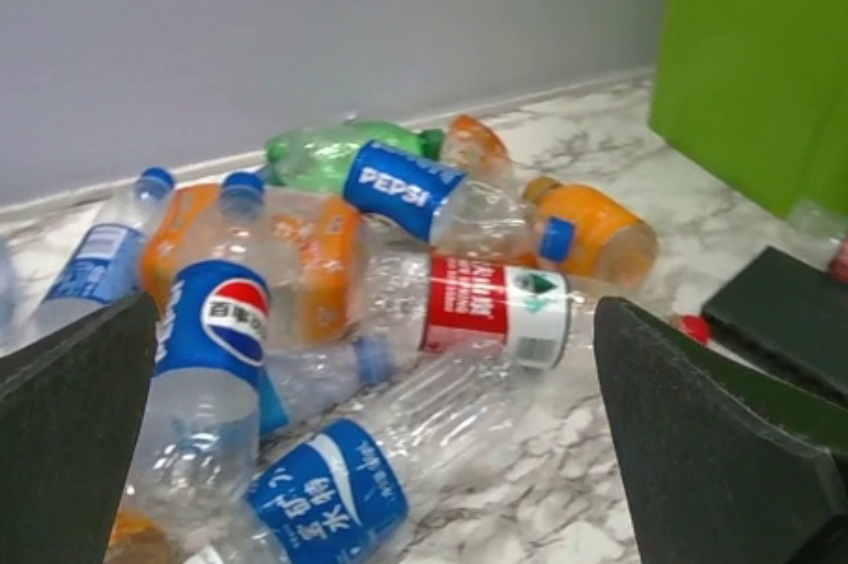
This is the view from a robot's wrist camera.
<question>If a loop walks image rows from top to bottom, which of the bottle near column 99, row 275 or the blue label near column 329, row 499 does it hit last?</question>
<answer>The blue label.</answer>
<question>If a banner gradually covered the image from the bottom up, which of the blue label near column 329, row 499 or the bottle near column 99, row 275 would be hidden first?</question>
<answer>The blue label.</answer>
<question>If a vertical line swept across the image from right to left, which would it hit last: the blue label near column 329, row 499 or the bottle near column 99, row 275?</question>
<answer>The bottle.</answer>
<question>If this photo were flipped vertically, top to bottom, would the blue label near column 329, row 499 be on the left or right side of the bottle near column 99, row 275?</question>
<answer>Right.</answer>
